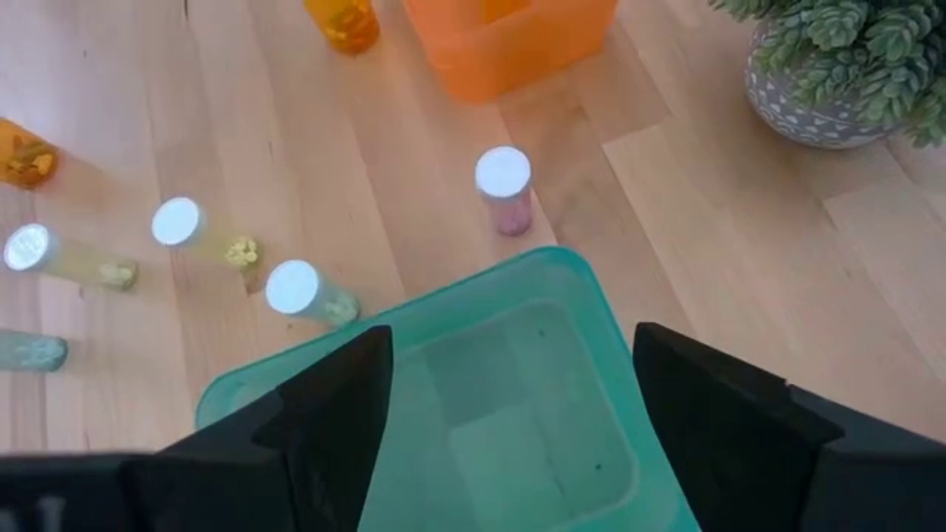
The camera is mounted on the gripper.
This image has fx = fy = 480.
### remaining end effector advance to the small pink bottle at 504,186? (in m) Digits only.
0.128

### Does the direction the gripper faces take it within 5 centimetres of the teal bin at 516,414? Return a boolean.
false

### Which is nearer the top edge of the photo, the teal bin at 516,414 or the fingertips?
the fingertips

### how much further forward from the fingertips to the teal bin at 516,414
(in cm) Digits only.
11.5

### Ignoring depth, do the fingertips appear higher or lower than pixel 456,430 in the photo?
higher

